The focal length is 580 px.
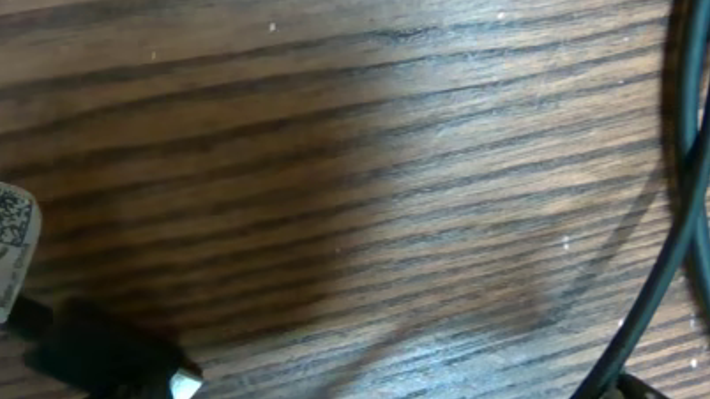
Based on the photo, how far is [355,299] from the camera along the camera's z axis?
0.104 m

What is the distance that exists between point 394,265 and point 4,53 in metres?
0.070

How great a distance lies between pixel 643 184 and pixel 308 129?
0.063 metres

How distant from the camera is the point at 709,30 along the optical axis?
3.75 inches

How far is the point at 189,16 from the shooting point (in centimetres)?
9.0

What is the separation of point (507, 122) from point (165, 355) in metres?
0.072

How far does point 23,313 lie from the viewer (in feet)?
0.319

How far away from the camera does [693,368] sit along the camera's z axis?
0.376 ft

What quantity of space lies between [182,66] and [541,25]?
2.34 inches

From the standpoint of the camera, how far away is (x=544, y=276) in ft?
0.349

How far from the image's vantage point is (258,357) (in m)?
0.105

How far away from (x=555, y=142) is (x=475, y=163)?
0.015 m

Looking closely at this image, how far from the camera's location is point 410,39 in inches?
3.70

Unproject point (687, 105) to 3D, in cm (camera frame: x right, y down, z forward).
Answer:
(5.9, -1.7, 9.8)

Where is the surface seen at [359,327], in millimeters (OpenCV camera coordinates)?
(1, 23, 106)

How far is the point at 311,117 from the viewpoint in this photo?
0.314 feet

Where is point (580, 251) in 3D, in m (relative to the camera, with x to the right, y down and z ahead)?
(0.043, 0.010, 0.106)

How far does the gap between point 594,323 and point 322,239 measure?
5.6 cm
